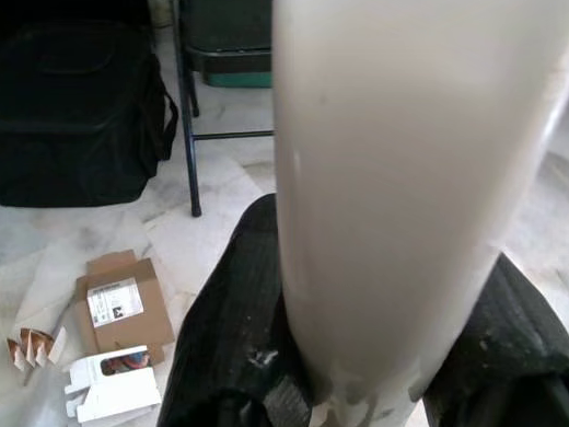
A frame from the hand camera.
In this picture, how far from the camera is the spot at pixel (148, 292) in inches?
34.6 inches
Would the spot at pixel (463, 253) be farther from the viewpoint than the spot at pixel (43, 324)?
no
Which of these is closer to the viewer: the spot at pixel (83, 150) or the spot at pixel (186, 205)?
the spot at pixel (83, 150)
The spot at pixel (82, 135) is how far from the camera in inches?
36.5 inches
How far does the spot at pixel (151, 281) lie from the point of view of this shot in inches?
35.2 inches
